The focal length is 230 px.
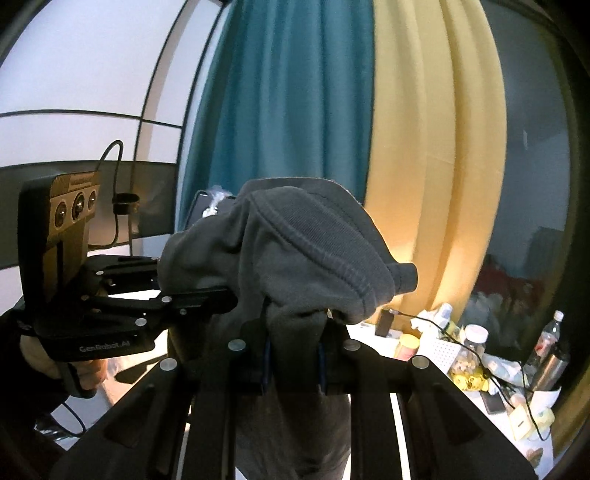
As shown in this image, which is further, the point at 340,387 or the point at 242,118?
the point at 242,118

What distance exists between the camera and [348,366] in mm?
71

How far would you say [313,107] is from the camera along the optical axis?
50.7cm

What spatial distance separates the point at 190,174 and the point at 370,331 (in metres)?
0.731

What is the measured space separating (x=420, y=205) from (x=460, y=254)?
148mm

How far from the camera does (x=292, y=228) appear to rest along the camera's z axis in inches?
4.19

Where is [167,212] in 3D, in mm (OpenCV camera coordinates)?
(-440, -100, 717)

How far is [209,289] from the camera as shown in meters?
0.133

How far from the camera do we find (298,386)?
0.086m

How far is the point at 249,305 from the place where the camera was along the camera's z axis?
11.4 centimetres

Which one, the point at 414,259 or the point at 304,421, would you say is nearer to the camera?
the point at 304,421

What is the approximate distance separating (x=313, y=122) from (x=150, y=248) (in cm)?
65.0

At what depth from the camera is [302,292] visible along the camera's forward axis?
9.2cm

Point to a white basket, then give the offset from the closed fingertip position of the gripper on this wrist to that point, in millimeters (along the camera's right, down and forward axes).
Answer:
(438, 352), offset (327, 213, 259)

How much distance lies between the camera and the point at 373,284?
3.66 inches

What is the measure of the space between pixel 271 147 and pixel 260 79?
0.271m

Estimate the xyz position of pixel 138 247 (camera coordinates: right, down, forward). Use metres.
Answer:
(-0.509, 0.021, 0.633)

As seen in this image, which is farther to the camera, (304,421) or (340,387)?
(304,421)
